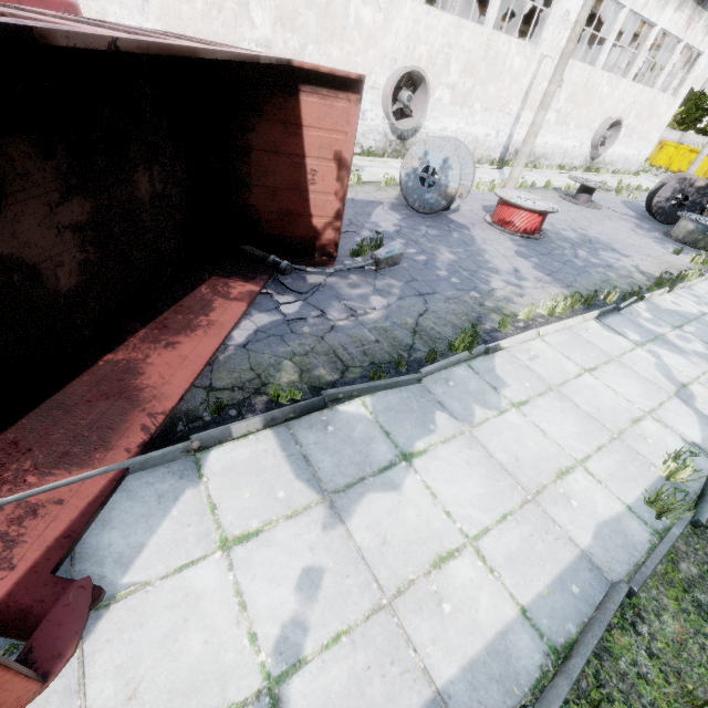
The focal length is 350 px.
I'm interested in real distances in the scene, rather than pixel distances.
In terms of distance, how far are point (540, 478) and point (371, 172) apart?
13.5 metres

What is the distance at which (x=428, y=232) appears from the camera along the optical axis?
9.90 metres

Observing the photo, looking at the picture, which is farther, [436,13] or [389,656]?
[436,13]

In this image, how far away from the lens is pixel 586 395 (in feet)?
17.9

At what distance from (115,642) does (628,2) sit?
101ft

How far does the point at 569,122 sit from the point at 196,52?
26990 mm

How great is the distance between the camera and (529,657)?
2.76 metres

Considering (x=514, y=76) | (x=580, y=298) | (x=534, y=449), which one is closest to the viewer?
(x=534, y=449)

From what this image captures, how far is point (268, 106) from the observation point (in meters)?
5.38

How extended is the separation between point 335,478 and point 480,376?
2.87 metres

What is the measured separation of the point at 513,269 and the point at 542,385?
450 cm

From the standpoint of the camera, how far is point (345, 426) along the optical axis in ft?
13.7

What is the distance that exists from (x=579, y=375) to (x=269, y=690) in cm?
583

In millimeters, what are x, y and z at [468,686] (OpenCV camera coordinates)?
(829, 2408, 2564)

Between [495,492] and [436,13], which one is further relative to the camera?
[436,13]

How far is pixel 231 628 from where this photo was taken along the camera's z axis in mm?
2574

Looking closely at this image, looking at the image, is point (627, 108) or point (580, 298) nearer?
point (580, 298)

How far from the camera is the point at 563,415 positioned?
502 cm

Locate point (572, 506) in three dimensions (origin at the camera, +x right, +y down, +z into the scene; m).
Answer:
(2.40, 1.67, 3.89)

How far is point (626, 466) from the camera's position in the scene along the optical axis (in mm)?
4484

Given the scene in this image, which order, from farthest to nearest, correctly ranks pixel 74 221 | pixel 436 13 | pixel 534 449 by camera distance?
pixel 436 13 → pixel 534 449 → pixel 74 221

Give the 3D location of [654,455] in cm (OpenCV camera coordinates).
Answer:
(401, 135, 473)

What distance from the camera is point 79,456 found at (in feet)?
10.5
